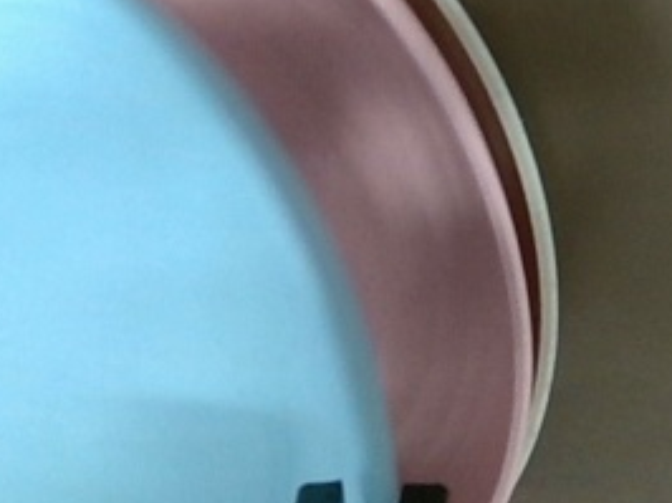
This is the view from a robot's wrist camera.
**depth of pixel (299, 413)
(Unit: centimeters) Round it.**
I'd say 18 centimeters.

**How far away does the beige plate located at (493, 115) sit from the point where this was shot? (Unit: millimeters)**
Close to 170 millimeters.

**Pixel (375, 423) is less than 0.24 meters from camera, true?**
yes

